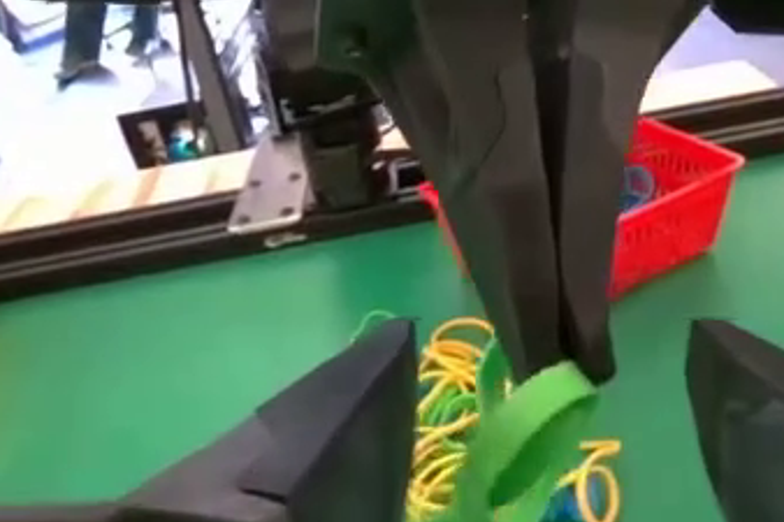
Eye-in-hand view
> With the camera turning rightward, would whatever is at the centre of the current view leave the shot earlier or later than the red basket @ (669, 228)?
Earlier.
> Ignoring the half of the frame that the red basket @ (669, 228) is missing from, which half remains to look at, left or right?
Right.
